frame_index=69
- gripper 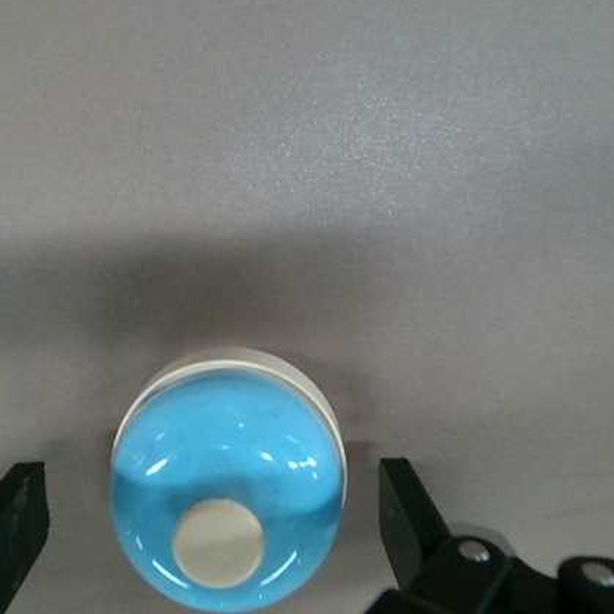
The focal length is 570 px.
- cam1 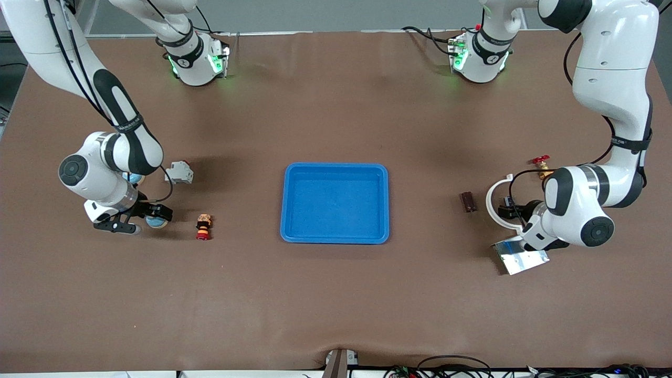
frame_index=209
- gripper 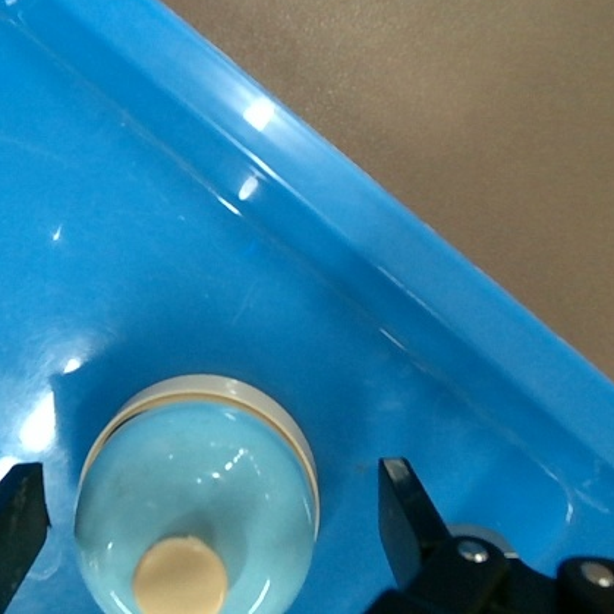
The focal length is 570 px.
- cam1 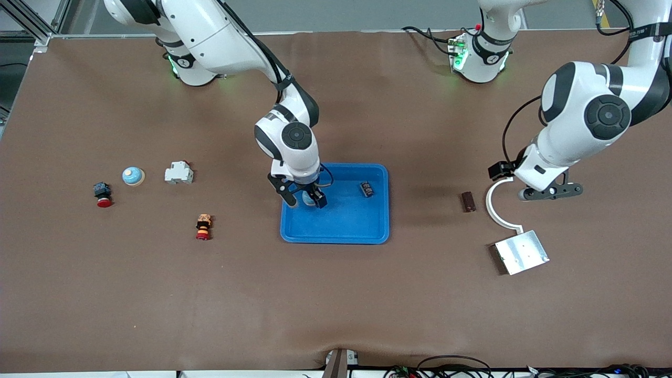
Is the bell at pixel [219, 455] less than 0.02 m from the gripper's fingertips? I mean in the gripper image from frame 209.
nope

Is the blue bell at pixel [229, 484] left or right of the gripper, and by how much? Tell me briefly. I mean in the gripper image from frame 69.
About 0.006 m right.

